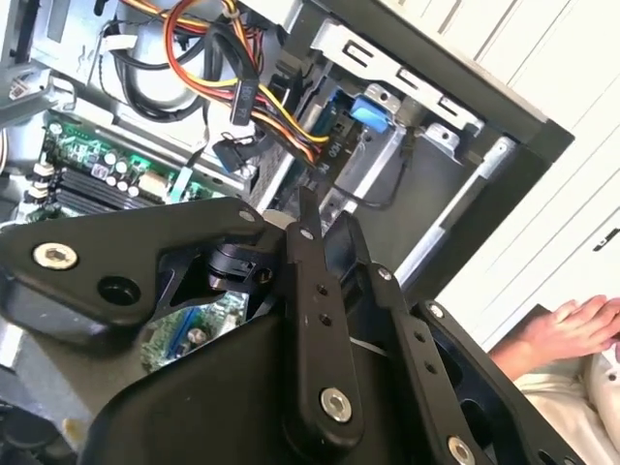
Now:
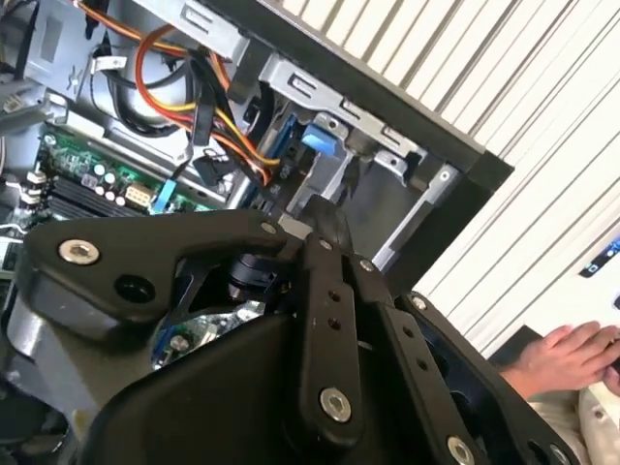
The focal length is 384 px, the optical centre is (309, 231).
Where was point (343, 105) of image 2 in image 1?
[400, 74]
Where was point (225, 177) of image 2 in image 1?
[248, 161]
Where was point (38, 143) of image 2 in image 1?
[43, 133]
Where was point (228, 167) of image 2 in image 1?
[254, 149]
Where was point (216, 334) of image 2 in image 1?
[235, 325]
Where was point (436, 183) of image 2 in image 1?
[491, 156]
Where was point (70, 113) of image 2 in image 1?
[78, 99]
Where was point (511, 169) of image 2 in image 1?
[572, 138]
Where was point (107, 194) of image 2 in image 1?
[119, 184]
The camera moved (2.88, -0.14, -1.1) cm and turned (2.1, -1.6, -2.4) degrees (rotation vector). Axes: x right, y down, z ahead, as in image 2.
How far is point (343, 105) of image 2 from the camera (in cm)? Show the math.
Same point in image 1: (400, 74)
Lens distortion: small
Without the rotation = (400, 74) rotated by (-2.1, 1.6, 2.4) degrees = (416, 93)
Parallax in x = 416 − 343 = 73 px
Pixels from centre = 416 − 309 = 107 px
Depth = (focal length × move right − pixels from centre × move ahead) ÷ parallax = (384 × 2.88 − 107 × (-1.1)) ÷ 73 = (1105.92 − (-117.7)) ÷ 73 = 1223.62 ÷ 73 = 16.8 cm
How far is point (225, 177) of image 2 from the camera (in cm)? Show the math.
Same point in image 1: (248, 161)
Lens distortion: small
Without the rotation = (248, 161) rotated by (-2.1, 1.6, 2.4) degrees = (262, 173)
Parallax in x = 262 − 225 = 37 px
Pixels from centre = 262 − 309 = -47 px
Depth = (focal length × move right − pixels from centre × move ahead) ÷ parallax = (384 × 2.88 − (-47) × (-1.1)) ÷ 37 = (1105.92 − 51.7) ÷ 37 = 1054.22 ÷ 37 = 28.5 cm
